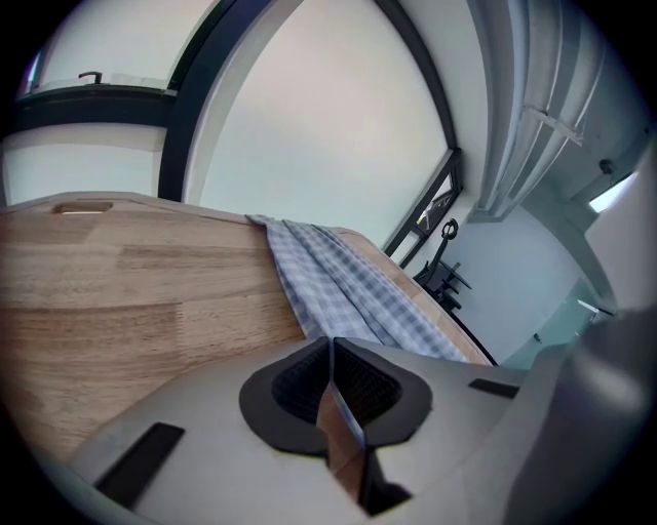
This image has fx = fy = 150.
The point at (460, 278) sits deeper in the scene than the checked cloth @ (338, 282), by 192.2 cm.
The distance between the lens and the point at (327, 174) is 71.4 cm.
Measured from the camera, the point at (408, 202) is 131.7 cm away.
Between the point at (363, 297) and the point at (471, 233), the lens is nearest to the point at (363, 297).
